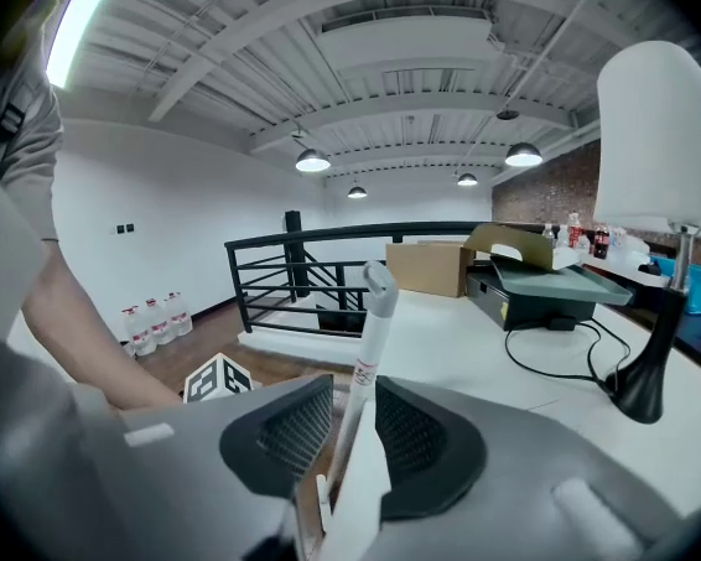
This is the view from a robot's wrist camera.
So which is further, the point at 325,237 or the point at 471,151? Tell me briefly.
Answer: That's the point at 471,151.
What is the depth value of the point at 430,208? No need to be exact. Tell me briefly.
Answer: 5.4 meters.
Looking at this photo, what's the depth of the point at 219,253? No need to be exact. Tell me briefly.
Answer: The point at 219,253 sits about 2.7 meters away.
distance from camera to the point at 384,129? No need to be exact. Tell me briefly.
Answer: About 3.1 meters from the camera.
Camera-to-point at 446,211 range? No need to be exact. Tell me briefly.
Answer: Estimated at 5.3 meters.
Is it more than 0.88 meters from the camera to the point at 217,344? True or false?
Answer: True.
